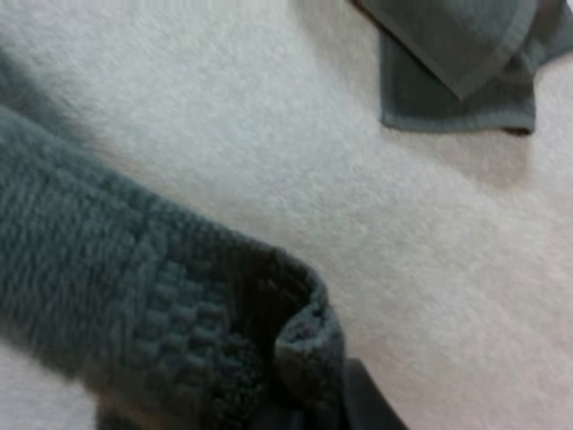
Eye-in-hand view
### Depth estimate for pixel column 150, row 130, please.
1: 185.8 cm
2: 41.4 cm
3: 112.6 cm
4: 68.3 cm
2: 41.4 cm

### By what amount is pixel column 461, row 41 deeper than pixel column 33, row 391?
1: 68.5 cm
2: 32.4 cm
3: 15.4 cm
4: 7.3 cm
4: 7.3 cm

### How far off is pixel column 181, row 127 from whoever took this picture?
1: 42.0 cm
2: 22.2 cm
3: 79.5 cm
4: 150.6 cm
1: 42.0 cm

### How far into the scene is pixel column 41, row 107, counting from the camera?
1: 39.7 cm
2: 19.8 cm
1: 39.7 cm

